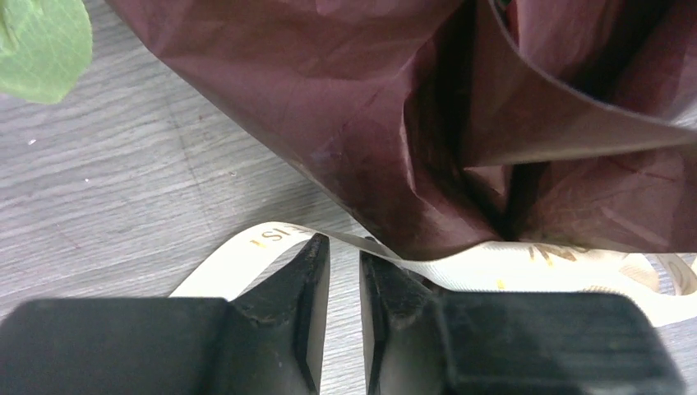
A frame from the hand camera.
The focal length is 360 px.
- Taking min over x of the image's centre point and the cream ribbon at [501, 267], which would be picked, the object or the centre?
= the centre
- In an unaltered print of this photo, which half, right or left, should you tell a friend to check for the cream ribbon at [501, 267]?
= right
